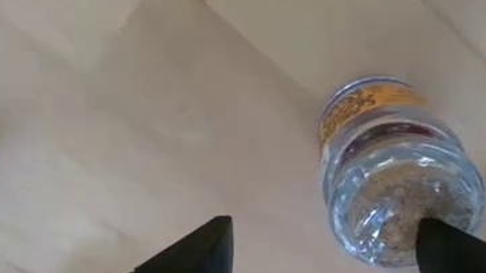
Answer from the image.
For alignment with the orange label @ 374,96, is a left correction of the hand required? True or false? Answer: false
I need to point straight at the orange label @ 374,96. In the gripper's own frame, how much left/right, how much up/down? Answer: 1.5 centimeters right / 2.8 centimeters up
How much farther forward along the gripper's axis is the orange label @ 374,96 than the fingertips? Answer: 3.6 centimeters
